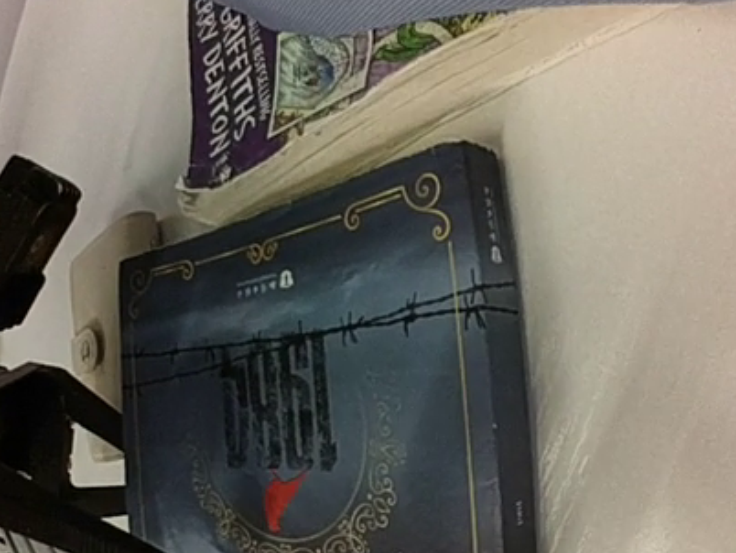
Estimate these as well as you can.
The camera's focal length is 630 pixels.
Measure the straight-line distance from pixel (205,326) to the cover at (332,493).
Around 0.072 m.
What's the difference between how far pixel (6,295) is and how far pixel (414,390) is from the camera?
My estimate is 0.029 m.
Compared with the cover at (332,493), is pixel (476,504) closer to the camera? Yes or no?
yes
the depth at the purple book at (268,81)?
Roughly 0.188 m from the viewpoint.
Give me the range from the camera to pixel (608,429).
Pixel (608,429) sits about 0.132 m away.
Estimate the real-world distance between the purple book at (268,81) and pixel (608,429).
About 0.138 m, straight-line.
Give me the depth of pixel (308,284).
It's roughly 0.177 m from the lens.
